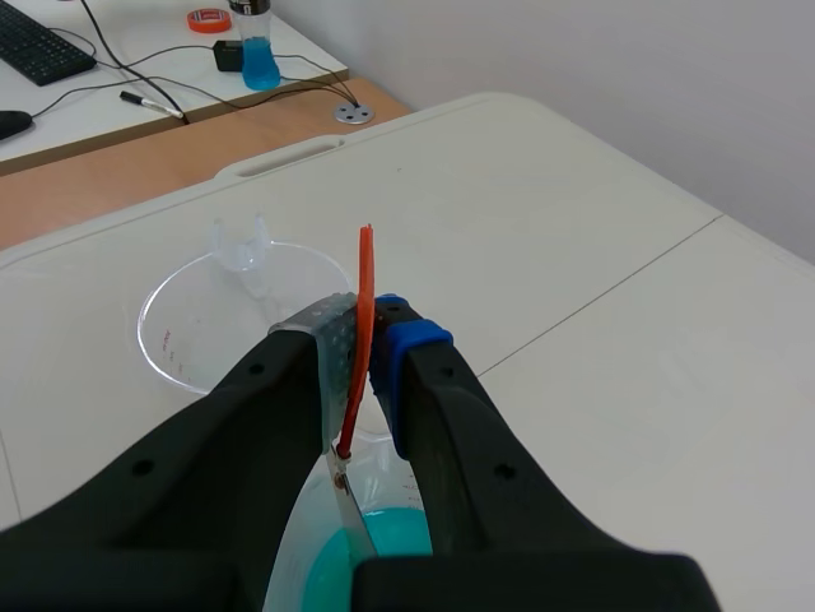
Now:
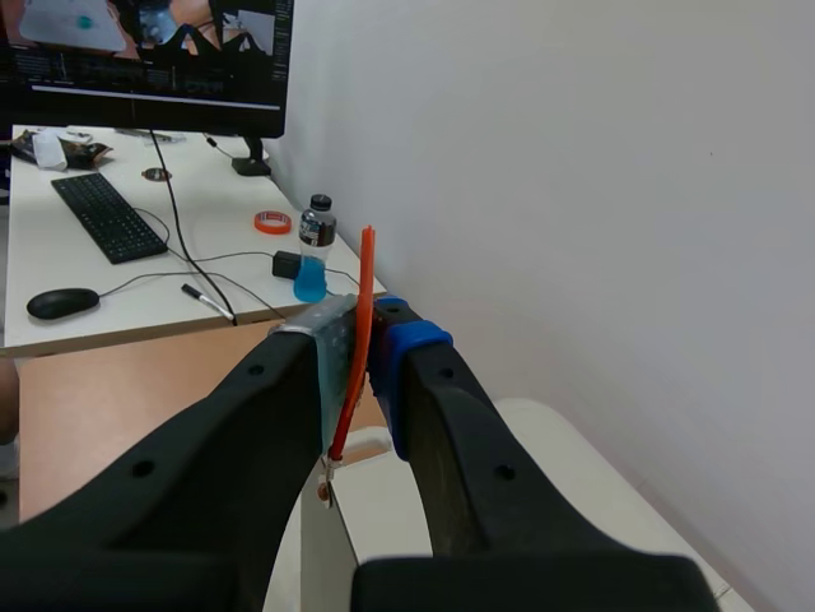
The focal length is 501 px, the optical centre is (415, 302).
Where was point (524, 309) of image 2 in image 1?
[489, 25]
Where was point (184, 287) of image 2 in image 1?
[122, 95]
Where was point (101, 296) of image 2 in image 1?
[34, 116]
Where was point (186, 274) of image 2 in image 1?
[123, 84]
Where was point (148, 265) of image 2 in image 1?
[78, 81]
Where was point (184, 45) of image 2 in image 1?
out of view
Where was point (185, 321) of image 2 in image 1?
[131, 127]
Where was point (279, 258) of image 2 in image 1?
[220, 49]
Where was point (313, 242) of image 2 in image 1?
[247, 10]
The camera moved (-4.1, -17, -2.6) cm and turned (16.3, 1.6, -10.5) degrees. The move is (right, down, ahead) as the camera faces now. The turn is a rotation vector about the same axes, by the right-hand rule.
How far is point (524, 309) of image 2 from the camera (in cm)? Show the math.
In image 1: (489, 25)
Lens distortion: small
With the camera's turn undone = (489, 25) rotated by (-16.3, -1.6, 10.5) degrees = (500, 204)
Shift in y = 204 - 309 = -105 px
Pixels from centre = 204 - 302 = -98 px
Depth = (focal length * move down - pixels from centre * move ahead) / shift = (501 * (-17) - (-98) * (-2.6)) / (-105) = (-8517 - 254.8) / (-105) = -8771.8 / (-105) = 83.5 cm
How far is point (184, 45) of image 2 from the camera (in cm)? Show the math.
In image 1: out of view, so can't triangulate
Depth by eye ≈ 109.3 cm
